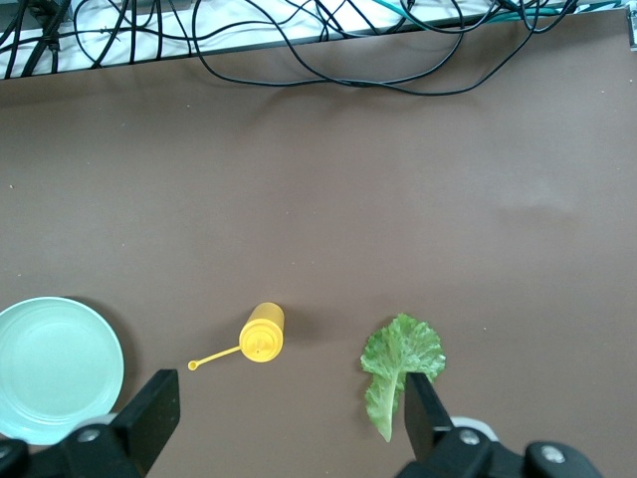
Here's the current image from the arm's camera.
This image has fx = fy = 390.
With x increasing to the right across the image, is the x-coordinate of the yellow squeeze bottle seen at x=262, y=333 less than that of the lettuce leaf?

Yes.

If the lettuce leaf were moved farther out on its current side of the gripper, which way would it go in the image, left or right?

Right.

